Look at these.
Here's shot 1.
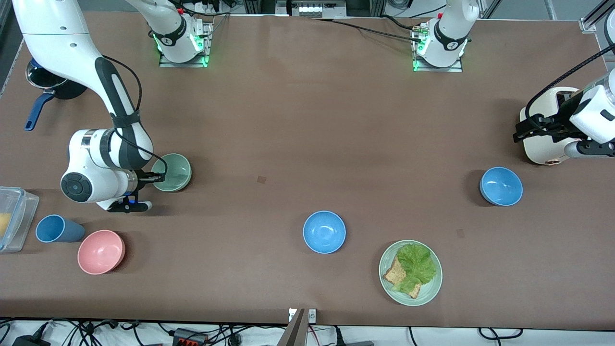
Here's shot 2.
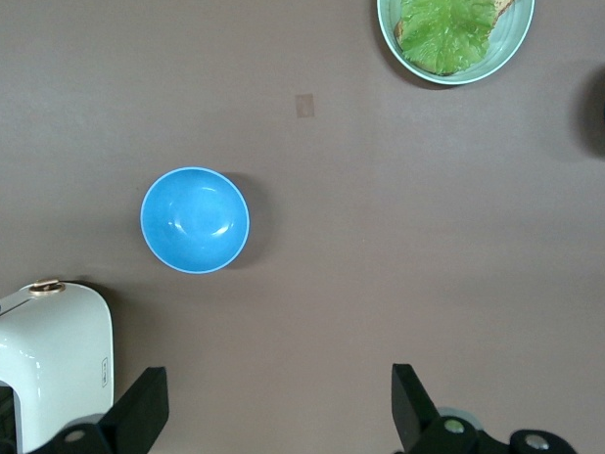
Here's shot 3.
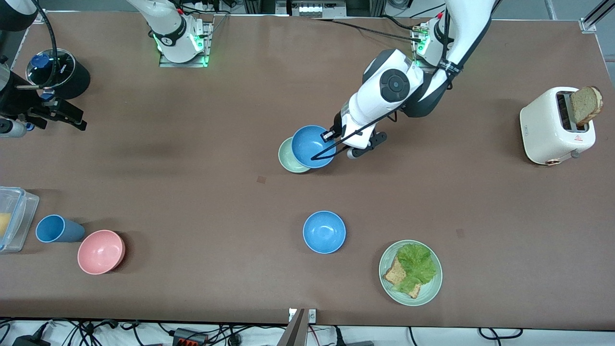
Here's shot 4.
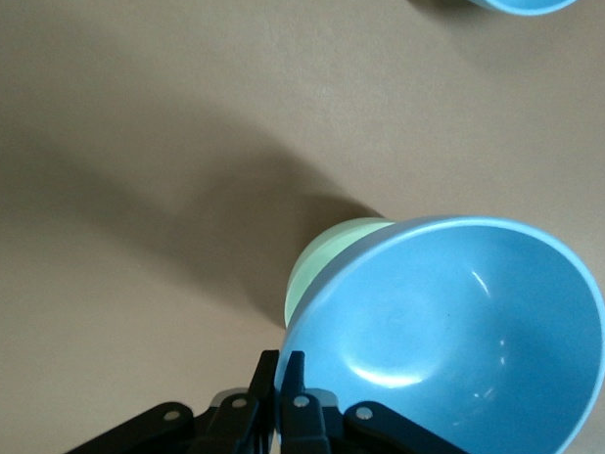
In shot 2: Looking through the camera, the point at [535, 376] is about 57.9 cm away.
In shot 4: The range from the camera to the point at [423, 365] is 18.8 cm.
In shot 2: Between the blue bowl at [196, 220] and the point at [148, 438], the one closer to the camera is the point at [148, 438].
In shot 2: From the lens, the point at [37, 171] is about 51.2 cm away.
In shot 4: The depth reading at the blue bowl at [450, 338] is 18.4 cm.
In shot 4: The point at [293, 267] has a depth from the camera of 32.1 cm.
